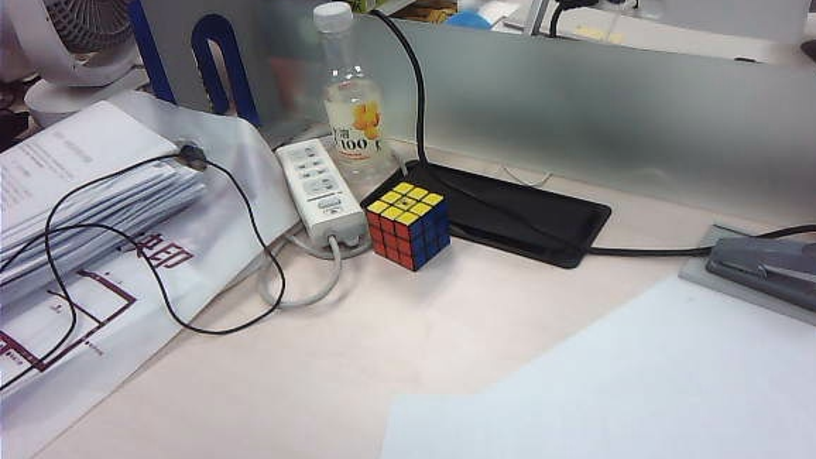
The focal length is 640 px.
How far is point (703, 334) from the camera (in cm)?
54.2
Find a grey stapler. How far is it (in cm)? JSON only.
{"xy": [813, 277], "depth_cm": 54.1}
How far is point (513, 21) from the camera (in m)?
1.082
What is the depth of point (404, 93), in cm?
79.0
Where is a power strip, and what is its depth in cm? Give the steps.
Pixel: (328, 206)
Opposite edges: (297, 204), (347, 185)
Span in the image = √((347 - 297)² + (204 - 185)²) = 53 px
True span ≈ 5.7 cm
Depth = focal length · true span / span in the image = 640 · 5.7 / 53 = 68.8 cm
